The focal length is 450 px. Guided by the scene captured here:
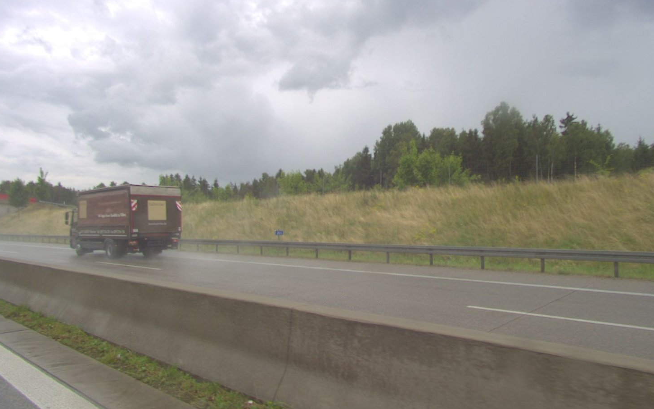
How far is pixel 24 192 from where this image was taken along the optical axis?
7583cm

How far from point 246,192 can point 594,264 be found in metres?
27.8

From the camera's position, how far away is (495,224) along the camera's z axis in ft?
67.4

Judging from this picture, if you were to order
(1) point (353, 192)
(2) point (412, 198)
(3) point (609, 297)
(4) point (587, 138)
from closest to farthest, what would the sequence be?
(3) point (609, 297) < (2) point (412, 198) < (1) point (353, 192) < (4) point (587, 138)

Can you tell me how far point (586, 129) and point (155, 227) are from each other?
2565 inches

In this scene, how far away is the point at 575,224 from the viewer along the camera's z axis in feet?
60.1

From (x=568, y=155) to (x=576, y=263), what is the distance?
58.0 meters

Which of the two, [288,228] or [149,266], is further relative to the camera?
[288,228]

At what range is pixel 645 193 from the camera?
18.3 m

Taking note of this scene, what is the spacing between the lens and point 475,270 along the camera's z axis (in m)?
14.0

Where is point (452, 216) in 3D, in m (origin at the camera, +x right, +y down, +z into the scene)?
(6.35, 0.60, 22.53)

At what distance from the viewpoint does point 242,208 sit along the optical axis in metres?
36.8

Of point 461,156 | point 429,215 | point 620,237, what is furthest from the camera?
point 461,156

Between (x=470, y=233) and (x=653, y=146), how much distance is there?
2742 inches

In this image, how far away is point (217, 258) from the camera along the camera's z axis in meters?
17.4

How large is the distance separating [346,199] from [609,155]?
6443 cm

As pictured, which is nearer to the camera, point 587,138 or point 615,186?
point 615,186

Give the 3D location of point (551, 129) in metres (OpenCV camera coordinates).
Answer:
(34.47, -11.10, 68.62)

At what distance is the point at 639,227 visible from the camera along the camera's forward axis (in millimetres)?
16683

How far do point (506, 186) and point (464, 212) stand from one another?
3.10 meters

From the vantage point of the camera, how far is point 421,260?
1836cm

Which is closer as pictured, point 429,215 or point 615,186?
point 615,186

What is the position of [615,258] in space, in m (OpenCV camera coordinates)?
(8.32, 1.51, 12.75)
